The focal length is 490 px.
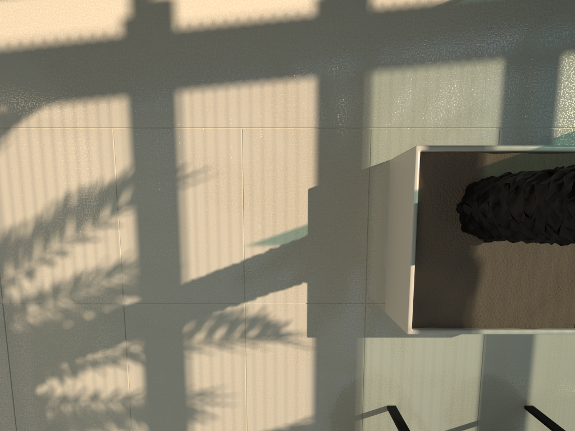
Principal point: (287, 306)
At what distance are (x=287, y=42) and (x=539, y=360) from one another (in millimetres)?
2687

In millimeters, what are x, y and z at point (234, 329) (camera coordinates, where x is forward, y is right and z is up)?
(3354, -360, -159)

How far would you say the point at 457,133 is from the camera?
312 centimetres

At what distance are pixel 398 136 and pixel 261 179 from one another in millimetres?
912

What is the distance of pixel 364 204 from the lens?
320 centimetres

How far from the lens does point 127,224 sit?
3225mm

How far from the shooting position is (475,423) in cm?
348

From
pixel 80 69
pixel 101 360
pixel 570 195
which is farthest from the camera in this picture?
pixel 101 360

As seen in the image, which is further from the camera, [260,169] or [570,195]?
[260,169]

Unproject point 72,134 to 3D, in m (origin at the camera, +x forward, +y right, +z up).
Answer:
(3.12, -1.37, 1.10)

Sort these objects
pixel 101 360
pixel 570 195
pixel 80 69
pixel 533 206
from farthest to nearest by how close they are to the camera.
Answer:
pixel 101 360, pixel 80 69, pixel 533 206, pixel 570 195

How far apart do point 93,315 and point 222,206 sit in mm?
1153

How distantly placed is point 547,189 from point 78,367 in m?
3.02

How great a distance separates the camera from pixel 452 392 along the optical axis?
3.44 meters

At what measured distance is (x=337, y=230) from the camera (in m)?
3.23

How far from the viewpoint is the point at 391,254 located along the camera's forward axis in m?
3.09

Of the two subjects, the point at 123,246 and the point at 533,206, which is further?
the point at 123,246

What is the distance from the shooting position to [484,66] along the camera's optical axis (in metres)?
3.05

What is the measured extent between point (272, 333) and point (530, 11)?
2572 millimetres

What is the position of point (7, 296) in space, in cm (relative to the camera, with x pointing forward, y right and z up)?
(331, -190, 7)

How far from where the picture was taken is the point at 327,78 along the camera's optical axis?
3.06 meters

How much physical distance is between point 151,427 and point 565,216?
9.49ft

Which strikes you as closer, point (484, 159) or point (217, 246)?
point (484, 159)
